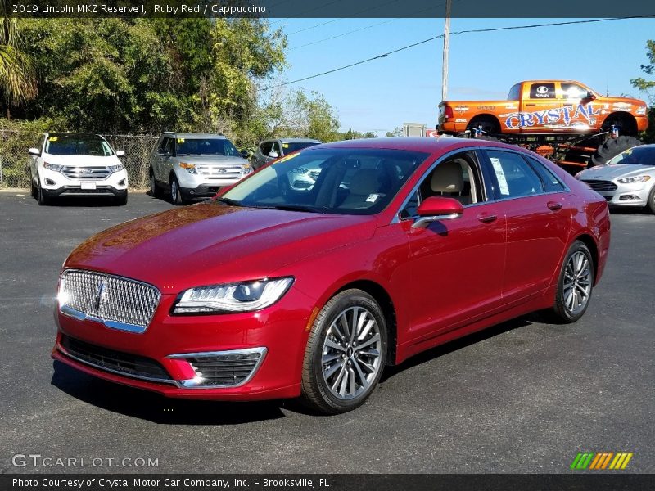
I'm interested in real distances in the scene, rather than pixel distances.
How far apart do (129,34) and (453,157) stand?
18.5 metres

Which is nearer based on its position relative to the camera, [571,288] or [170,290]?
[170,290]

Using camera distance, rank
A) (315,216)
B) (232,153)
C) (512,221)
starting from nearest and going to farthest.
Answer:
(315,216) → (512,221) → (232,153)

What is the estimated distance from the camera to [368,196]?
502 cm

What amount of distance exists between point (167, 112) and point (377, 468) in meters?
21.9

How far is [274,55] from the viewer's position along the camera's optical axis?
27422 mm

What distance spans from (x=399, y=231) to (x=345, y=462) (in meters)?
1.61

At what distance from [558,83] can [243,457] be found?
778 inches

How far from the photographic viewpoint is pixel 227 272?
3.95 m

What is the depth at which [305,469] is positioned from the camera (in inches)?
143

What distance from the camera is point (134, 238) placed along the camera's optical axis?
4562 millimetres

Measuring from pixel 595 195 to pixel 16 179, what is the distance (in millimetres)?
18424

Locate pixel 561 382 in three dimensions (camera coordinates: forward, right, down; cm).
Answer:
(504, 160, 94)

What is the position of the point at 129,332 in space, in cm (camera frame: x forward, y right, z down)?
(398, -107, 47)

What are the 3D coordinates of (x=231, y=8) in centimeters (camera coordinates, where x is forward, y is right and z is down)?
(2645, -346, -854)

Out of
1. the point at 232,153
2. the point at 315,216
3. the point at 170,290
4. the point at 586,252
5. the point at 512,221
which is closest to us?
the point at 170,290

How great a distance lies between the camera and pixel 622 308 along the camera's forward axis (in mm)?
7281

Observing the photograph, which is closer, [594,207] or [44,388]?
[44,388]

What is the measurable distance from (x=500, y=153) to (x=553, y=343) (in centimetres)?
162

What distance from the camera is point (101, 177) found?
16.8 meters

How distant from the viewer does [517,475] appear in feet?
11.8

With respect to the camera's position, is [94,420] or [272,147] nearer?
[94,420]

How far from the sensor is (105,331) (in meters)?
4.09
